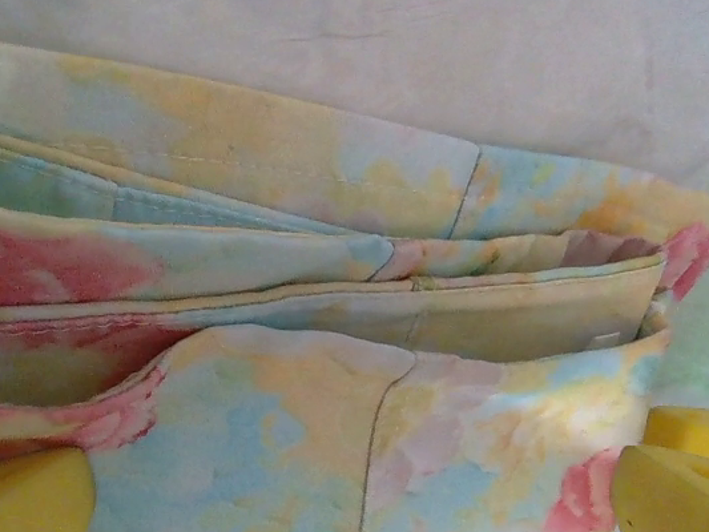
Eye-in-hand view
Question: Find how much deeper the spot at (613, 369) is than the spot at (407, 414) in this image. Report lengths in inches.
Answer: 1.0

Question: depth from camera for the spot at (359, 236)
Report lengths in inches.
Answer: 4.1

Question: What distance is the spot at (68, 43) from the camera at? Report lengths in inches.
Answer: 2.9

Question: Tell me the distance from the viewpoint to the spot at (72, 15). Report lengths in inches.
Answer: 2.8

